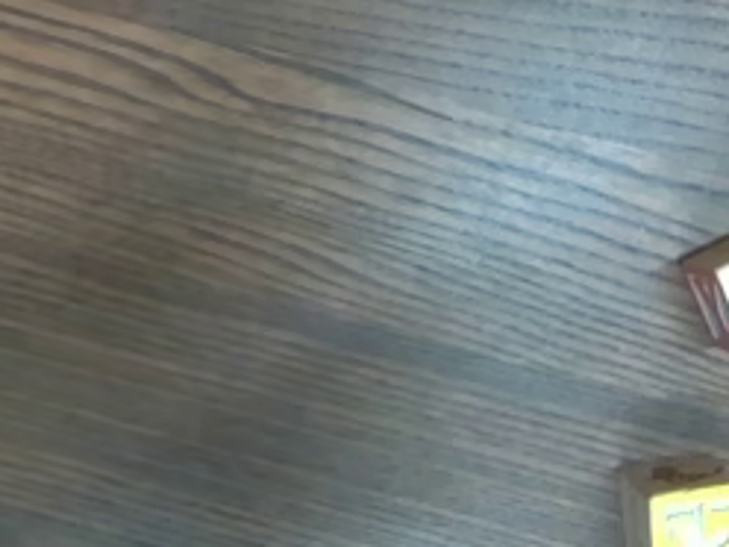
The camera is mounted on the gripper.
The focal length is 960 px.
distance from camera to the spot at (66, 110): 29 cm
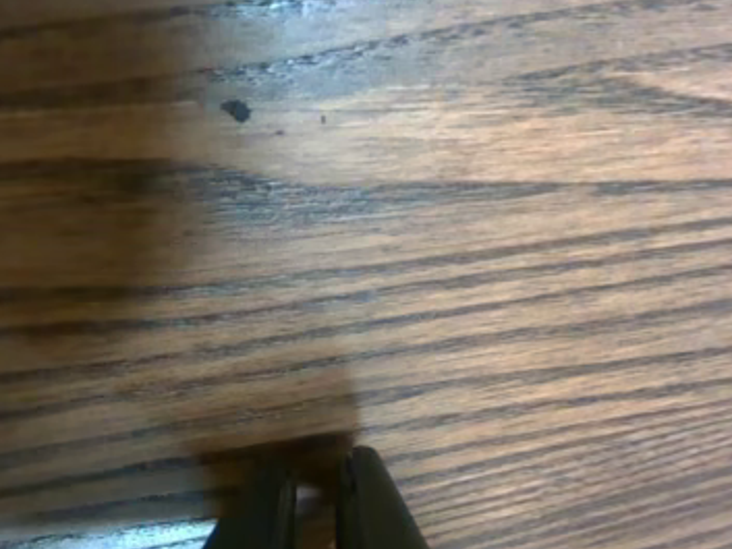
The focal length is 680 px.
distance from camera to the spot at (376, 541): 7 cm
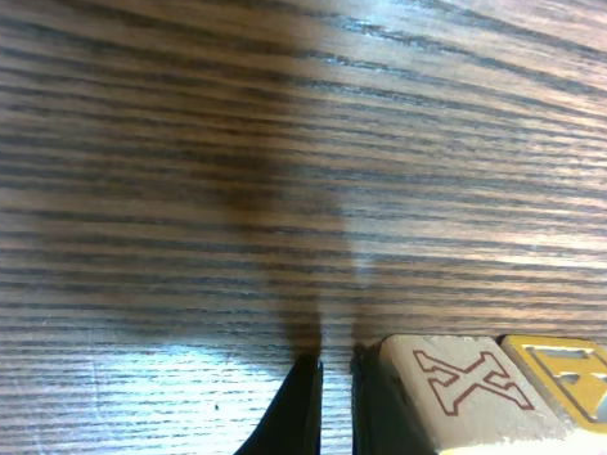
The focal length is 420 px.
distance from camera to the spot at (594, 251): 9 cm
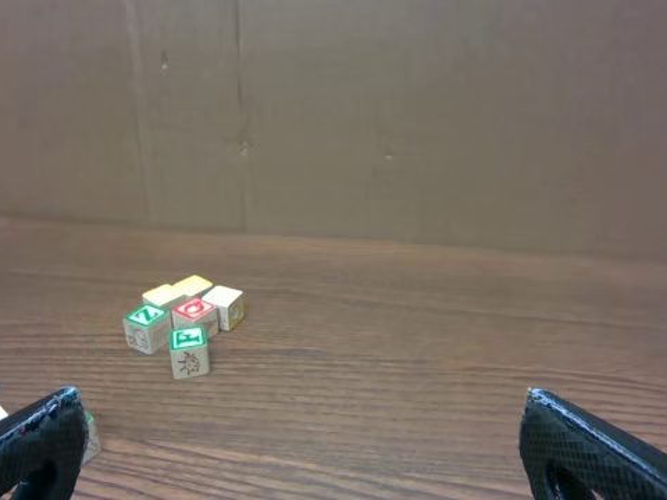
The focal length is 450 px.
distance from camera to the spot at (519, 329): 46 cm
